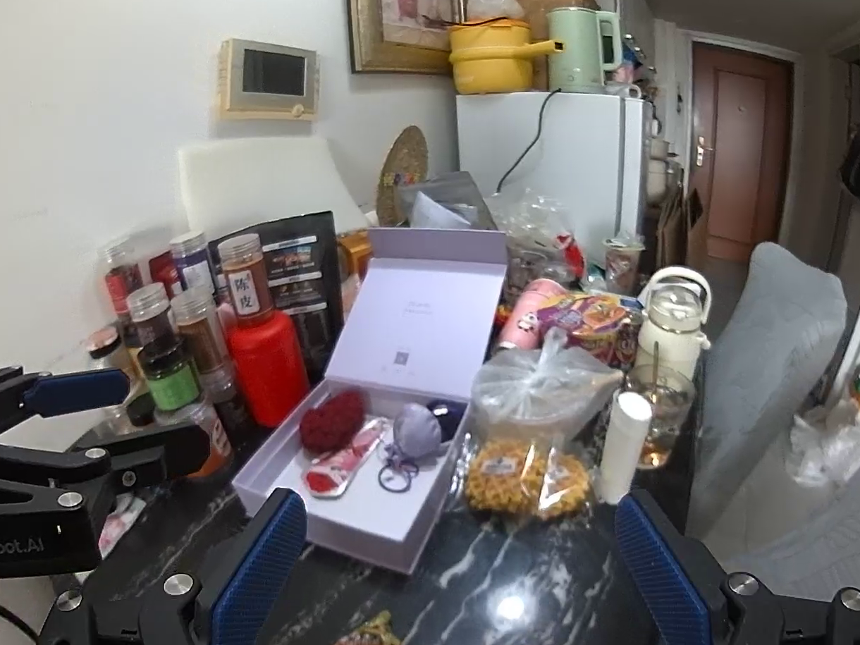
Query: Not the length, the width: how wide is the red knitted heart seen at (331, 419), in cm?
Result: 6.5 cm
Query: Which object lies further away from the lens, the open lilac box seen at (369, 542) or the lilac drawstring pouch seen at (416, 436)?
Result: The lilac drawstring pouch
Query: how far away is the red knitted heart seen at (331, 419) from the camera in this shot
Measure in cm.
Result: 52.9 cm
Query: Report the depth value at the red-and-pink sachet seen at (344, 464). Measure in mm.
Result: 517 mm
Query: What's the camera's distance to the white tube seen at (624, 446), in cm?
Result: 42.1 cm
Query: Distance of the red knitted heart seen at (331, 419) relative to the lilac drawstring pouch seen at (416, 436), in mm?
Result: 113 mm
